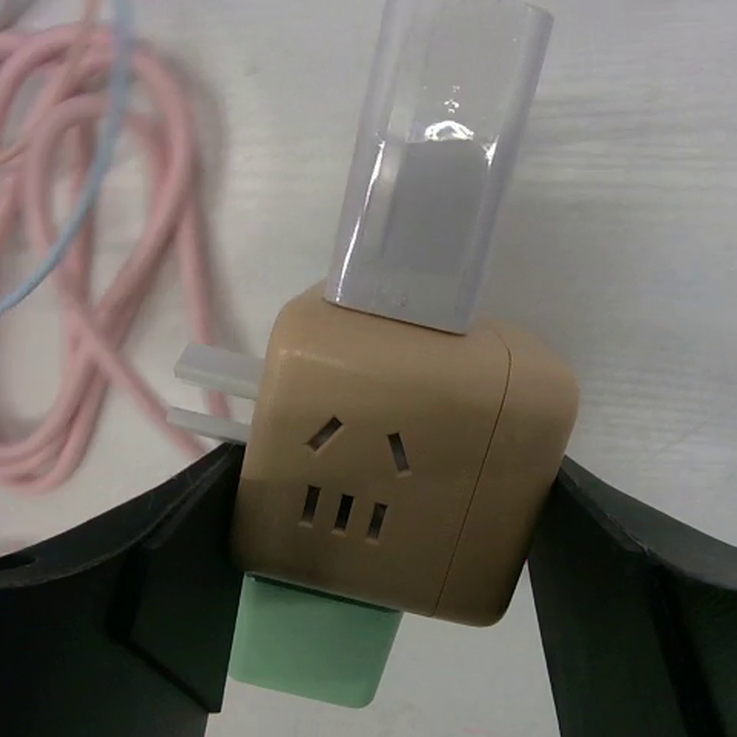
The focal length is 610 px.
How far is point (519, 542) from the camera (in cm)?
11.2
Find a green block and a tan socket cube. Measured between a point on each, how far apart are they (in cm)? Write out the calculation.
Green block: at (307, 644), depth ~ 12.9 cm
Tan socket cube: at (406, 449), depth ~ 10.7 cm
Gap across the image ~ 4.9 cm
Depth gap = 12.9 - 10.7 = 2.2 cm
Total distance = sqrt(gap across the image**2 + depth gap**2) = sqrt(4.9**2 + 2.2**2) = 5.4 cm
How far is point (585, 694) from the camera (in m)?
0.10
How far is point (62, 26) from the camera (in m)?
0.20
